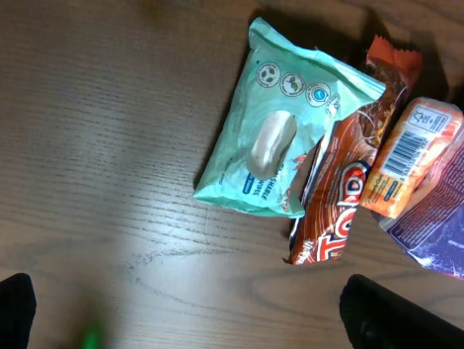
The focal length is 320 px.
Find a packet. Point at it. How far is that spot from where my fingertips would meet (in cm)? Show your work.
Where the fingertips would meet: at (182, 292), depth ≈ 9.5 cm
Packet: at (299, 90), depth ≈ 17.8 cm
Ahead = object depth - fingertip depth = 17.8 - 9.5 = 8.3 cm
Right of the fingertips ≈ 6.4 cm
Down from the fingertips ≈ -8.3 cm
Distance = sqrt(ahead^2 + right^2 + down^2) = sqrt(8.3^2 + 6.4^2 + (-8.3)^2) = 13.4 cm
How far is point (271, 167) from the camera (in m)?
0.20
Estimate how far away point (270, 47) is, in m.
0.18
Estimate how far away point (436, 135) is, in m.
0.18
